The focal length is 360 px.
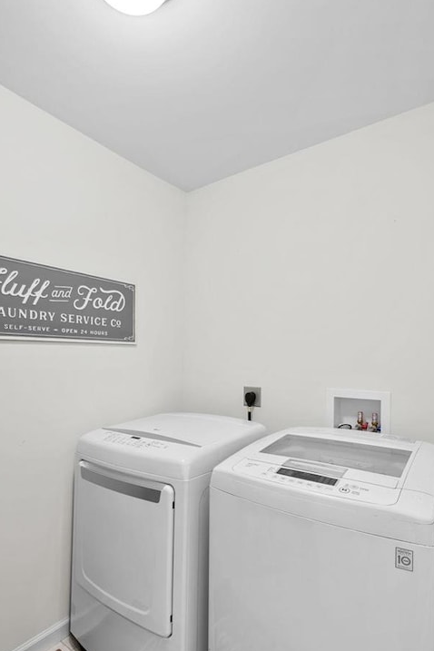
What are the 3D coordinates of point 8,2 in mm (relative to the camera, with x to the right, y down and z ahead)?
(-658, -1009, 1240)

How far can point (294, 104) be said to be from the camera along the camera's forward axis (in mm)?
1706

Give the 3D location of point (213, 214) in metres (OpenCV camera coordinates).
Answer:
(-0.02, -0.68, 2.37)

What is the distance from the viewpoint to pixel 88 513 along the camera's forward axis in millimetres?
1507

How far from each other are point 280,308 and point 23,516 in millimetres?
1581

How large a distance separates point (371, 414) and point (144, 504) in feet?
3.63

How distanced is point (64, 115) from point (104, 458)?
1562 mm

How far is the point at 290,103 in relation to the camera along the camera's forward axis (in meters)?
1.70

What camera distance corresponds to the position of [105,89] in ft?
5.29

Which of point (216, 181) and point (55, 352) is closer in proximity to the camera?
point (55, 352)

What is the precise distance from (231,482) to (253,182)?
1710mm

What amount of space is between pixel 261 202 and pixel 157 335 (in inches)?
38.6

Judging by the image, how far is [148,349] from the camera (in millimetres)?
2156

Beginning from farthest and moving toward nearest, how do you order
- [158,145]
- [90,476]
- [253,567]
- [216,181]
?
[216,181], [158,145], [90,476], [253,567]

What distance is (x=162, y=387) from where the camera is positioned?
2.23 meters

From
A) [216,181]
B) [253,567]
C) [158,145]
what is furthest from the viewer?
[216,181]

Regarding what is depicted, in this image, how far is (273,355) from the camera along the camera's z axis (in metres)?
2.02

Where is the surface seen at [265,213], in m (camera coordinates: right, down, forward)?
(0.27, -0.62, 2.13)

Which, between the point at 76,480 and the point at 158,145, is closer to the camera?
the point at 76,480

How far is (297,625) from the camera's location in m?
0.96

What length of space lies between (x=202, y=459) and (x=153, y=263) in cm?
131

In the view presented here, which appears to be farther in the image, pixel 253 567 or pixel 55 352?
pixel 55 352

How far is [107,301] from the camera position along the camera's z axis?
1917 mm
